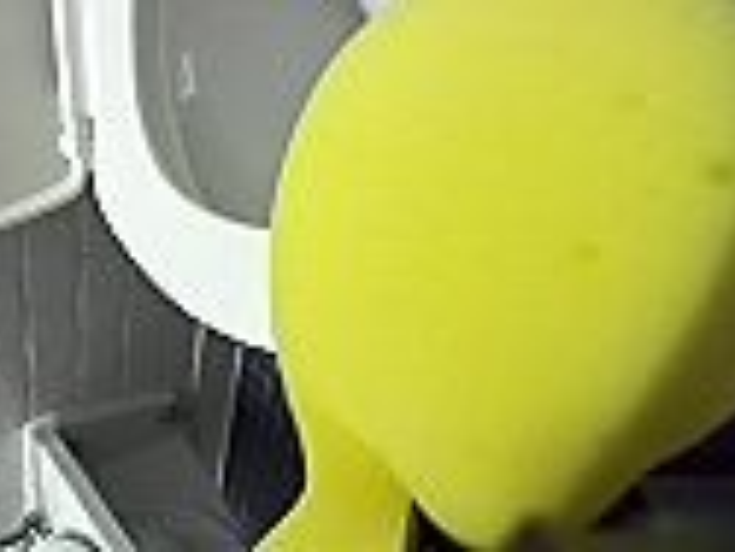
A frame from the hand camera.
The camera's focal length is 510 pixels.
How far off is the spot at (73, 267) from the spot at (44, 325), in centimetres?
11.3 cm
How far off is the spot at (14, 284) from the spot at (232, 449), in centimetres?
68.6 cm
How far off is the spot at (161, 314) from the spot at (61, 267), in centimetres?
22.0 cm
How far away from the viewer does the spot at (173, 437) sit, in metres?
1.141 m
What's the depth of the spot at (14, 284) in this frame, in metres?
0.807 m
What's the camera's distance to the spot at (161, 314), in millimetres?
1024 mm
